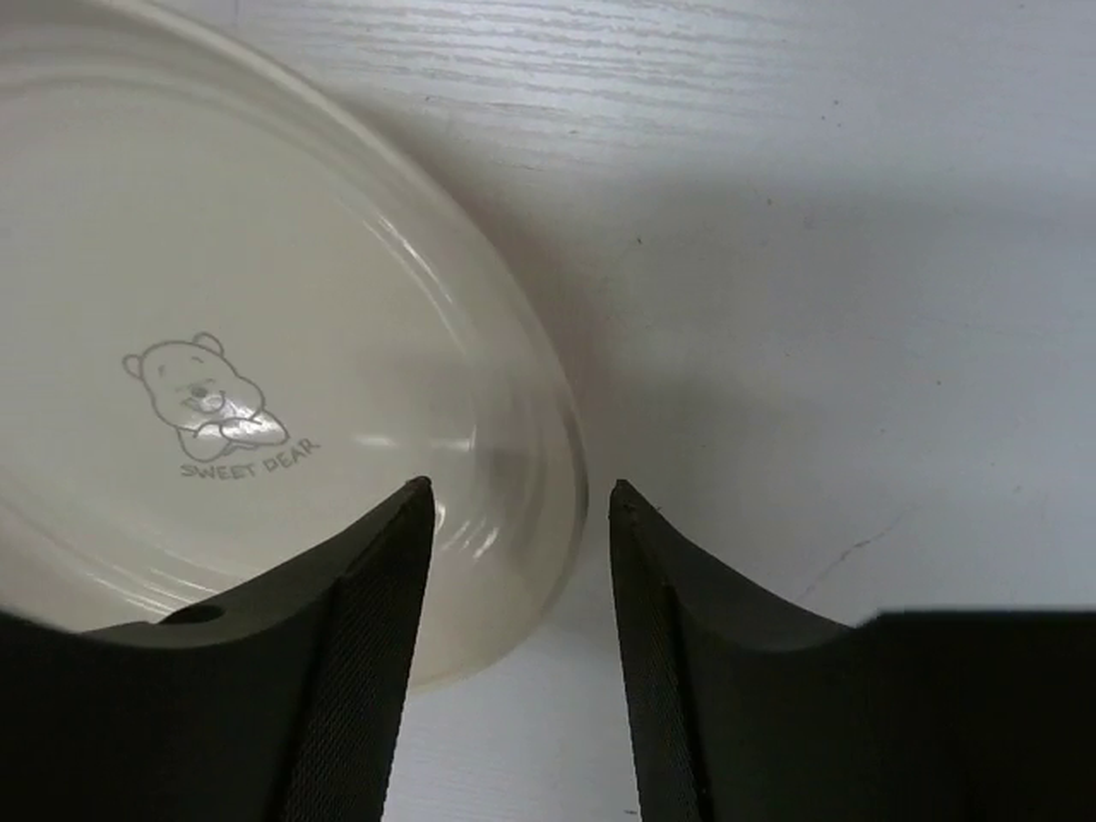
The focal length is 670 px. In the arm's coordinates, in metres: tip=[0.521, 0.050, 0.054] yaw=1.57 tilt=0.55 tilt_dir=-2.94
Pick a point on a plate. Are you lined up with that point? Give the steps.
Plate: at (261, 329)
Where the gripper would land: (536, 451)
Error right in the picture ~ -0.069 m
Error up in the picture ~ 0.030 m
Picture right, in the arm's axes = (cos(yaw), sin(yaw)) = (cos(1.57), sin(1.57)) = (0.001, 1.000)
Picture up, in the arm's axes = (-sin(yaw), cos(yaw)) = (-1.000, 0.001)
Move = error right * picture right + error up * picture up = -0.069 * (0.001, 1.000) + 0.030 * (-1.000, 0.001) = (-0.030, -0.069) m
Target = tip + move = (0.521, 0.050) + (-0.030, -0.069) = (0.491, -0.019) m
Distance to move = sqrt((-0.030)**2 + (-0.069)**2) = 0.075 m
Lined up (within 0.02 m)? 0.075 >= 0.02, so no
